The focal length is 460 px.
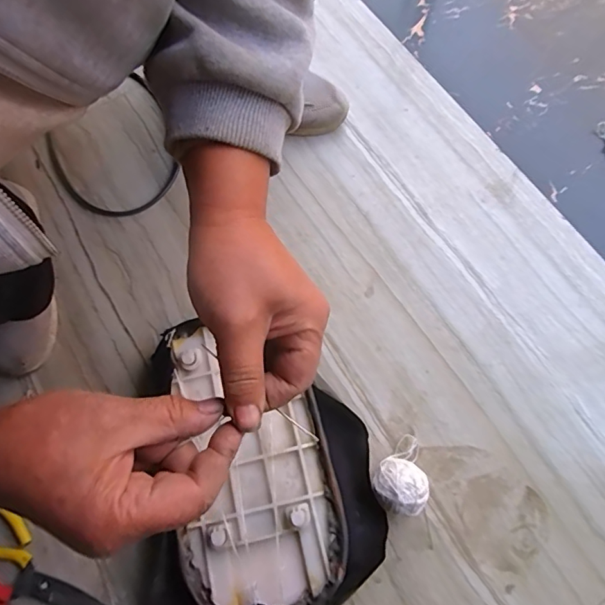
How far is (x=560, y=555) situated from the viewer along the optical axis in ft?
1.594

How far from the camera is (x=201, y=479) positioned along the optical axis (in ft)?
0.740

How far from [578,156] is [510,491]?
42.2cm

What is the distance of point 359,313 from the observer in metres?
0.545

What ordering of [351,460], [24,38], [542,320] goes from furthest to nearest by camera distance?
[542,320] → [351,460] → [24,38]

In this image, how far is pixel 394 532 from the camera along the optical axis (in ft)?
1.600

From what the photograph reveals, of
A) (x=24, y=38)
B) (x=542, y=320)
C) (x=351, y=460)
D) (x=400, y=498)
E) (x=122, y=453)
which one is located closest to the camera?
(x=24, y=38)

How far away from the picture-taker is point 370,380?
526 millimetres

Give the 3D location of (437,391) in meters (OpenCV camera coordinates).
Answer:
(0.147, 0.095, 0.526)

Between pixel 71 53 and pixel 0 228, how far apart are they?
8.8 centimetres

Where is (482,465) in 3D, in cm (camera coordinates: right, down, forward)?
(18.6, 16.7, 50.6)

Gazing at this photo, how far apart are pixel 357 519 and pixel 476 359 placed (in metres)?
0.215

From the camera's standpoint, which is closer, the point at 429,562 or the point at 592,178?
the point at 429,562

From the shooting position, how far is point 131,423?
0.742 ft

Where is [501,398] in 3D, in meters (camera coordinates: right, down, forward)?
(0.215, 0.102, 0.527)

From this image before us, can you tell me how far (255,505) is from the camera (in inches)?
17.90

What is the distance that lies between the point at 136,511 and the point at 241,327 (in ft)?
0.308

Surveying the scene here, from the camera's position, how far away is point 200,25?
0.770ft

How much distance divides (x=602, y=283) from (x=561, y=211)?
0.099 metres

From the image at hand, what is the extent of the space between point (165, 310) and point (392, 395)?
27.8 centimetres

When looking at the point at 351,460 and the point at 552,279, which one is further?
the point at 552,279

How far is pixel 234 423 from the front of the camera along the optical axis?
247 mm

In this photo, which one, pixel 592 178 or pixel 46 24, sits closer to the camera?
pixel 46 24
